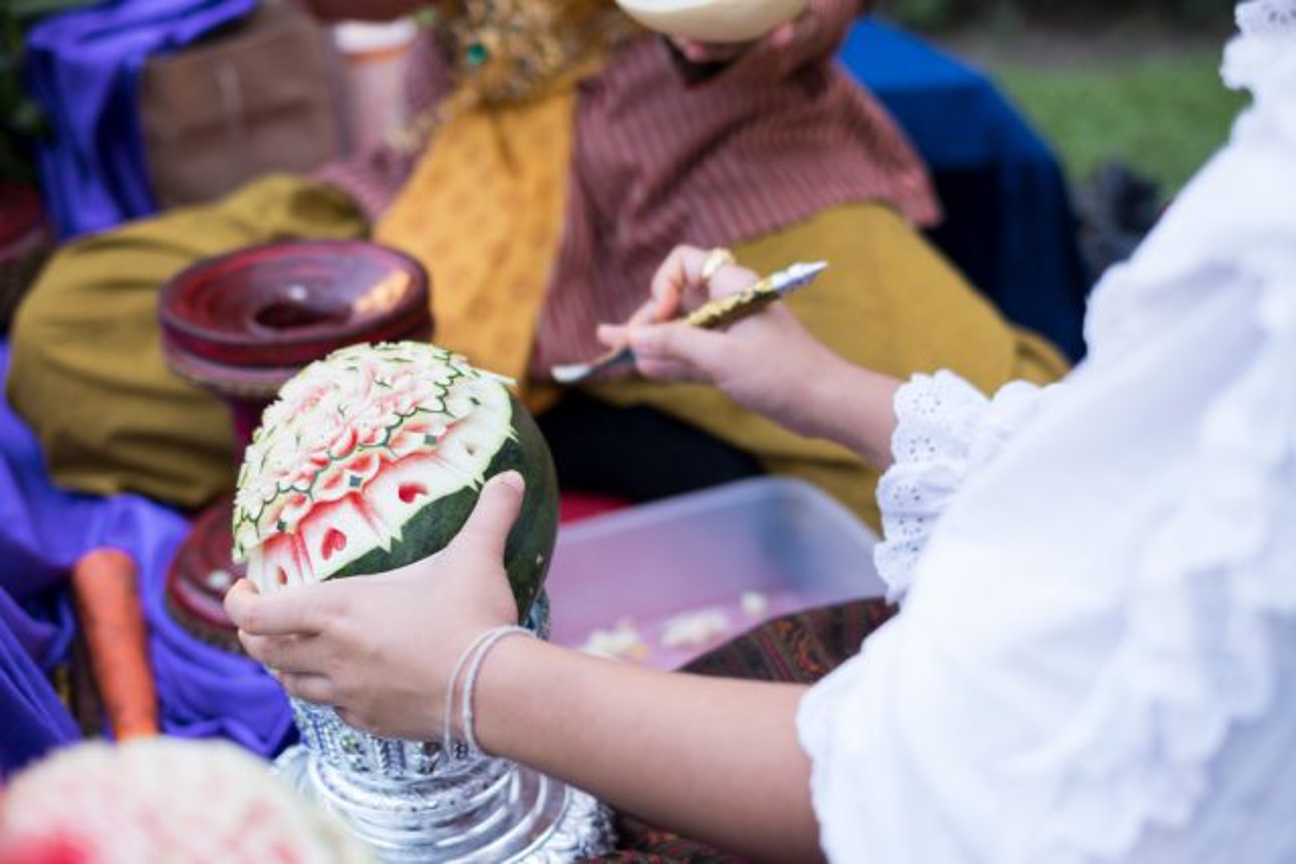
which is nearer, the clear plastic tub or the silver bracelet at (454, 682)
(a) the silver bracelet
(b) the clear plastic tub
(a)
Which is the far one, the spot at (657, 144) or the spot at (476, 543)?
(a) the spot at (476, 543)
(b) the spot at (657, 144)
(b)
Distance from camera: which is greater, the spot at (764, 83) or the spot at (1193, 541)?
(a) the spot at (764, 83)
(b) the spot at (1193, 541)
(a)
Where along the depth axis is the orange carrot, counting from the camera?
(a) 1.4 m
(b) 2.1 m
(a)
